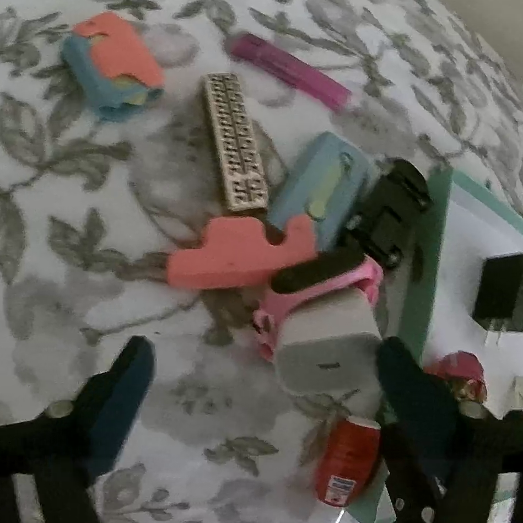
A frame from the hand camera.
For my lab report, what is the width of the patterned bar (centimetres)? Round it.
2 cm.
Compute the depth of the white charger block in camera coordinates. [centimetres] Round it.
12 cm.
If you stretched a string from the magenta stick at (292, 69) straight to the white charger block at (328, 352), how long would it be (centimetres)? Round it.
17 cm.
